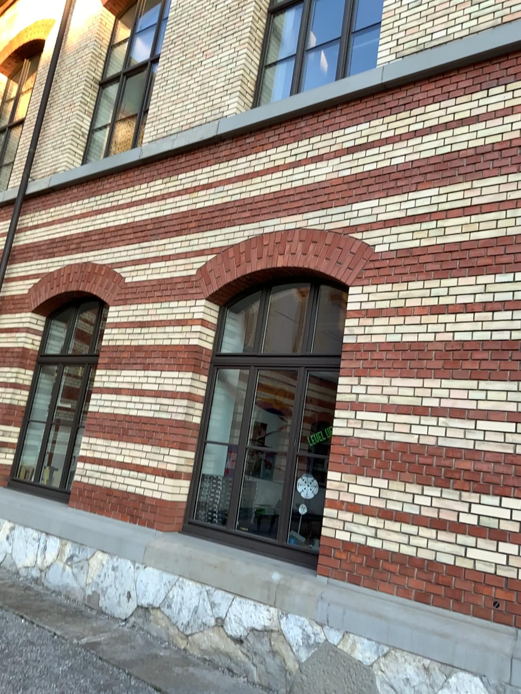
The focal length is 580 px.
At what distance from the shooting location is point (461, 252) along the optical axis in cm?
434

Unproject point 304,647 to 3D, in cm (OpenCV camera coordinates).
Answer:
(32, 225, 420)

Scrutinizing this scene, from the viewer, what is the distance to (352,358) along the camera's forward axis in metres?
4.70

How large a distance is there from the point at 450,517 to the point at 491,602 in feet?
1.81

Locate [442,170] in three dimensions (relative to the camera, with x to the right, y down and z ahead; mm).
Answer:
(1474, -1362, 4652)

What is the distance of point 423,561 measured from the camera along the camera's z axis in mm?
3951

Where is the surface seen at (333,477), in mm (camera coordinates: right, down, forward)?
(581, 1078, 4516)

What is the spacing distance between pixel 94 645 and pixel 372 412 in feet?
9.38

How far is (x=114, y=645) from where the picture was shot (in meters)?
4.59

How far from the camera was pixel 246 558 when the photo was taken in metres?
4.80

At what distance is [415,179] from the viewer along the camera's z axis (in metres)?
4.79

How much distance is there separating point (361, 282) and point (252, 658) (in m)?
3.10

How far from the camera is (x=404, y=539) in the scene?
4078 millimetres

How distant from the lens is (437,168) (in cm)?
470

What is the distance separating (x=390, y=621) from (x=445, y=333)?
2.04 meters

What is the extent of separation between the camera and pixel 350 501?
441 cm

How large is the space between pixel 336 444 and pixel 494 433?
1.22 meters
